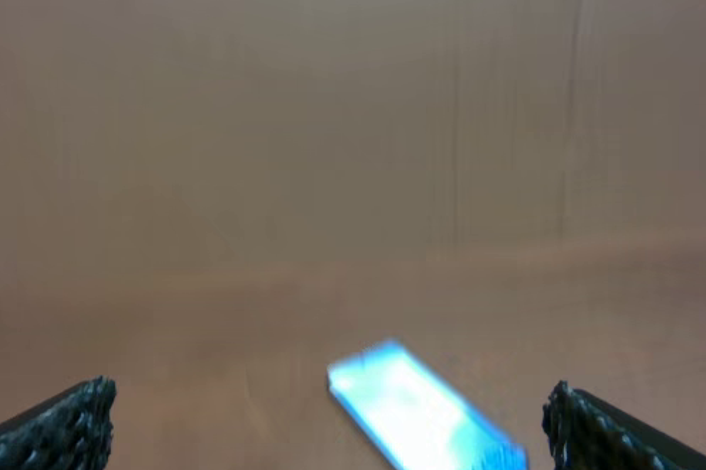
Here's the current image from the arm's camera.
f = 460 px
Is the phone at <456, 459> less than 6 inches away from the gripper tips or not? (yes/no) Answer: No.
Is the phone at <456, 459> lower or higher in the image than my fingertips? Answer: Lower.
